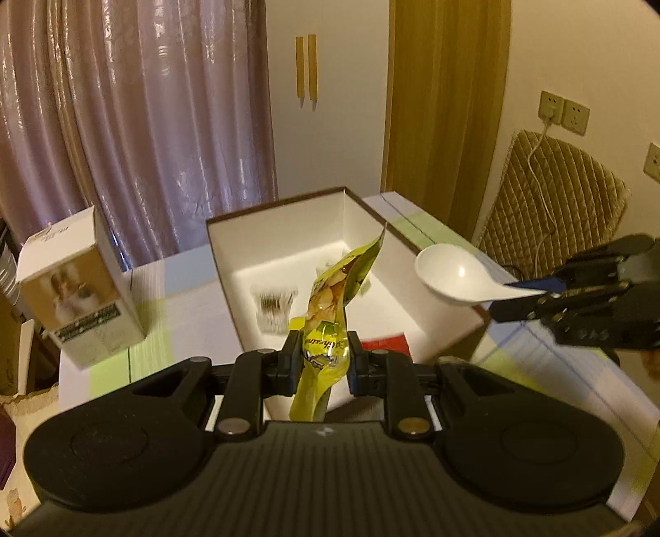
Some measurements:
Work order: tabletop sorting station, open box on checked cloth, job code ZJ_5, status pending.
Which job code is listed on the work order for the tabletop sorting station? Job code ZJ_5
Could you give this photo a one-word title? Gripping
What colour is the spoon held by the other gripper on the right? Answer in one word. White
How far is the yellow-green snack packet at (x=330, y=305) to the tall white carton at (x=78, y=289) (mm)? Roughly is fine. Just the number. 340
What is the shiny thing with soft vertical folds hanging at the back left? It is a curtain.
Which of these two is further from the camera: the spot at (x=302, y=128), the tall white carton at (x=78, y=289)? spot at (x=302, y=128)
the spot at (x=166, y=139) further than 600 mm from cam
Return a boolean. true
